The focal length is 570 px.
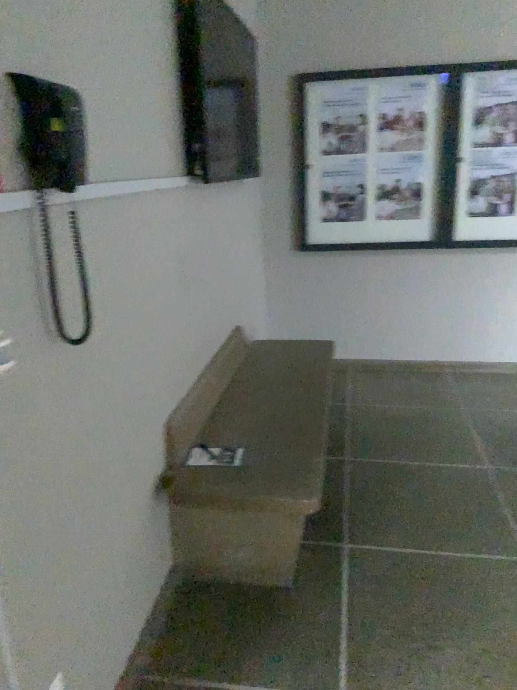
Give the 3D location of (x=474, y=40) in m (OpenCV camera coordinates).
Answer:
(1.32, -1.81, 3.51)

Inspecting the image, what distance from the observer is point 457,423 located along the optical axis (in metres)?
3.28

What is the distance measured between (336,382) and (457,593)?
2025 mm

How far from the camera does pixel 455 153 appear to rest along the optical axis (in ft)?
12.1

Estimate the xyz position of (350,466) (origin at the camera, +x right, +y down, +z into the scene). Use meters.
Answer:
(0.46, 0.64, 2.84)

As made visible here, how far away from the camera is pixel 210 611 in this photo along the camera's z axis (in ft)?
6.40

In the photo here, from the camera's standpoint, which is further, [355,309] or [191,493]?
[355,309]

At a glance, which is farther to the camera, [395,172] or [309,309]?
[309,309]

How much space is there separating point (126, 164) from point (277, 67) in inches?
96.0

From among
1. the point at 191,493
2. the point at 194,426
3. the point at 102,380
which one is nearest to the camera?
the point at 102,380

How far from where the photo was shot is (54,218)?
1257 millimetres

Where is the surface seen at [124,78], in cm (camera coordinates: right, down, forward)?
(-38, -74, 163)

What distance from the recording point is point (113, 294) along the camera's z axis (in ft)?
5.22

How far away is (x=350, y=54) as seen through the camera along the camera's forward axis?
3623 millimetres

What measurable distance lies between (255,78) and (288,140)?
17.2 inches

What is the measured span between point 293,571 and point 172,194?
1455 mm

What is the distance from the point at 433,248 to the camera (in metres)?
3.90

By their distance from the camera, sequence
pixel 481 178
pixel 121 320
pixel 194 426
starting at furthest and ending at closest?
pixel 481 178, pixel 194 426, pixel 121 320

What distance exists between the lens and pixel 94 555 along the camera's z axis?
148cm

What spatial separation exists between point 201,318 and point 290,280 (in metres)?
1.69

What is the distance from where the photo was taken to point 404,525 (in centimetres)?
238

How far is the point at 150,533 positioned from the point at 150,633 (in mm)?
310

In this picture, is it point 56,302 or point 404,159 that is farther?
point 404,159
